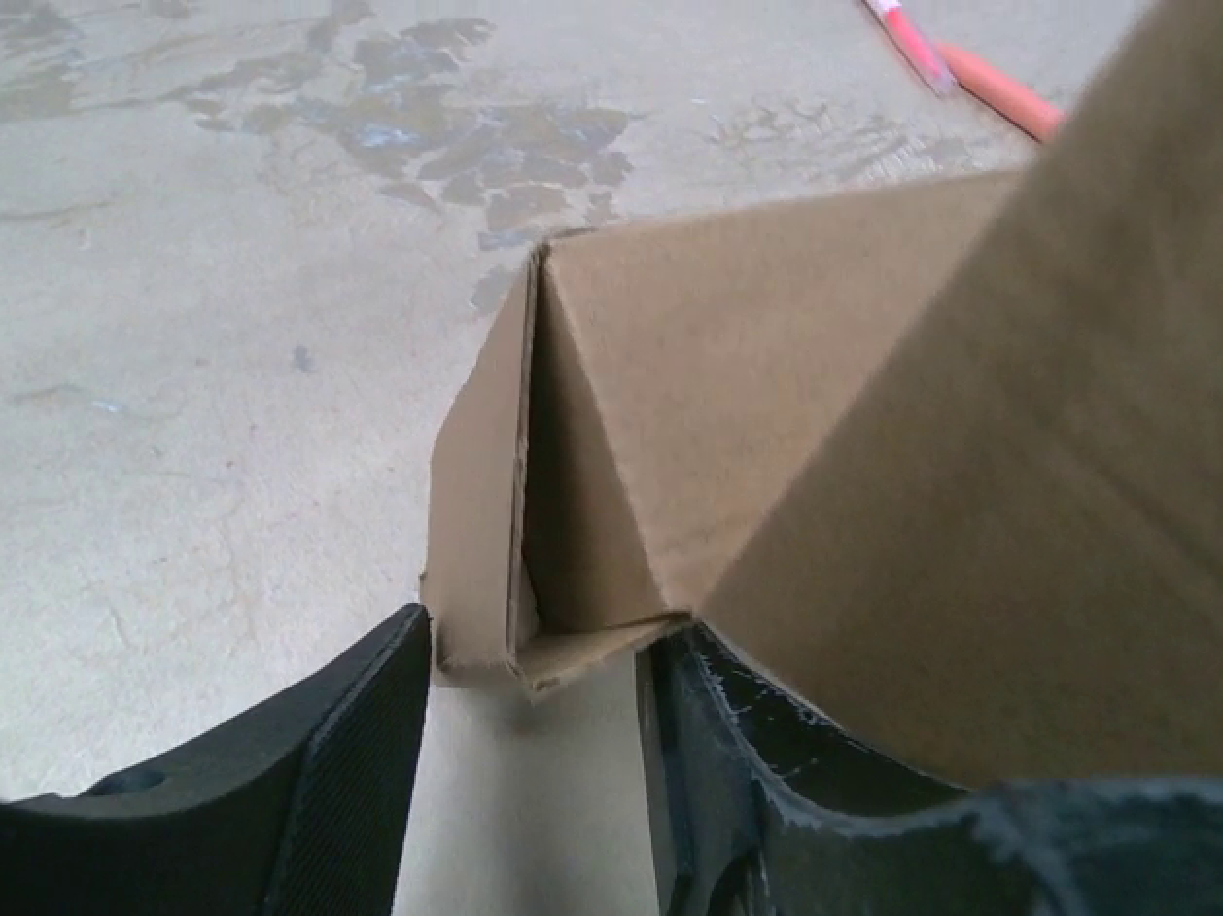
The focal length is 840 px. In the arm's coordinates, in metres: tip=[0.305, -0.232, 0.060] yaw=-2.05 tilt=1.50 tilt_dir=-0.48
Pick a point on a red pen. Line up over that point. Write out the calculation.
Red pen: at (928, 59)
Where the gripper would land: (543, 610)
Error right in the image ≈ 0.148 m
Error up in the image ≈ 0.266 m
Image right, in the arm's axes = (cos(yaw), sin(yaw)) = (cos(-2.05), sin(-2.05)) = (-0.461, -0.887)
Image up, in the arm's axes = (-sin(yaw), cos(yaw)) = (0.887, -0.461)
Move = error right × image right + error up × image up = 0.148 × (-0.461, -0.887) + 0.266 × (0.887, -0.461) = (0.168, -0.254) m
Target = tip + move = (0.305, -0.232) + (0.168, -0.254) = (0.473, -0.486) m
Length of the move = √(0.168² + (-0.254)²) = 0.305 m
Lined up to begin with (within 0.02 m)? 0.305 ≥ 0.02, so no
